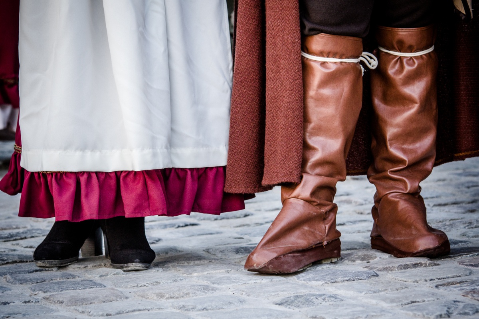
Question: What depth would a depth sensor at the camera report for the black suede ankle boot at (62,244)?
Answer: ~1.52 meters

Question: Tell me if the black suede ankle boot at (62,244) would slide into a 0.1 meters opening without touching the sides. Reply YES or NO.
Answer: YES

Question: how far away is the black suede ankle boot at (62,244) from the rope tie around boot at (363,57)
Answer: ~0.69 meters

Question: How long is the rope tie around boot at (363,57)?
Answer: ~0.15 meters

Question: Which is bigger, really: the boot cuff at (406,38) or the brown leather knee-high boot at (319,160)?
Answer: The brown leather knee-high boot

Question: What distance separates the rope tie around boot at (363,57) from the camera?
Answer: ~1.49 meters

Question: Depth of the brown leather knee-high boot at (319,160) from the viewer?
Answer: ~1.42 meters

